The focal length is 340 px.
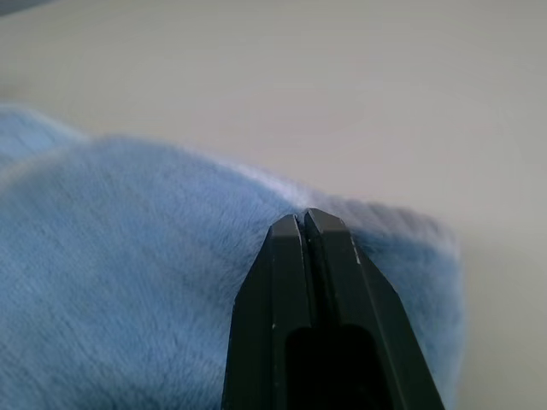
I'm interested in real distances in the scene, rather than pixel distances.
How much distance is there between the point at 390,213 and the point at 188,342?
0.209 ft

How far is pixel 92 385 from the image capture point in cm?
7.5

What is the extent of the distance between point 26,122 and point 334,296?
0.185m

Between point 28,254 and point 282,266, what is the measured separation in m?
0.079

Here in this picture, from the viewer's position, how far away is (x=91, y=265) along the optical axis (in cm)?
9.5

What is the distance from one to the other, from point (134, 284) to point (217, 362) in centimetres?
3.2

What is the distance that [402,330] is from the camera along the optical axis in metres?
0.060

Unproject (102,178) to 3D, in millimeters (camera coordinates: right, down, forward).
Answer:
(-57, -9, 115)

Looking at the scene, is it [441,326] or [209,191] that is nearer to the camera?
[441,326]

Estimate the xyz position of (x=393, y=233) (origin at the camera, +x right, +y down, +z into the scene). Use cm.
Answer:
(3.3, 0.8, 8.9)

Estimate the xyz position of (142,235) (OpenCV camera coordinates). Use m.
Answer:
(-0.038, 0.009, 0.101)

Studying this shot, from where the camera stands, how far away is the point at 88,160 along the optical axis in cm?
12.0

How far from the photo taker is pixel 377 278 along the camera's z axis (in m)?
0.067

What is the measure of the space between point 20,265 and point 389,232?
0.104 metres

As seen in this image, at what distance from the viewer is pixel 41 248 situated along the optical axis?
9.9 cm

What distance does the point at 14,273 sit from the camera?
9.4 centimetres

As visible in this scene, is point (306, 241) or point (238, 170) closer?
point (306, 241)

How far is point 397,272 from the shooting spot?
86mm

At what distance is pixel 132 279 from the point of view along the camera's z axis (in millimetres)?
92

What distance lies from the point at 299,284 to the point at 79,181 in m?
0.089
